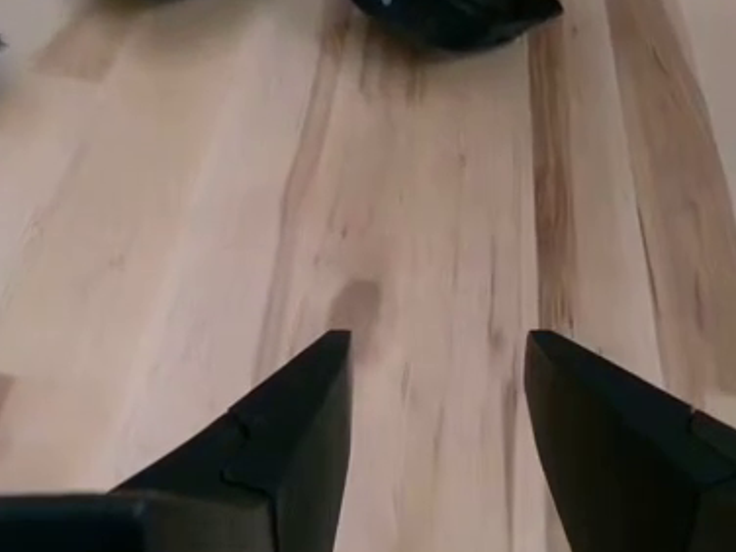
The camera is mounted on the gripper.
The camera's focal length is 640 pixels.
> What's the range from the camera to point (707, 439) in centimetres? Number only.
6.6
> Judging by depth only, is point (104, 2) nearer to the viewer than point (98, 519)? Reply YES or NO.
NO
> Is point (69, 462) less than 40 centimeters from the camera? Reply YES or NO.
YES
> Is the camera more than 10 centimeters away from point (91, 89)? Reply YES or NO.
YES
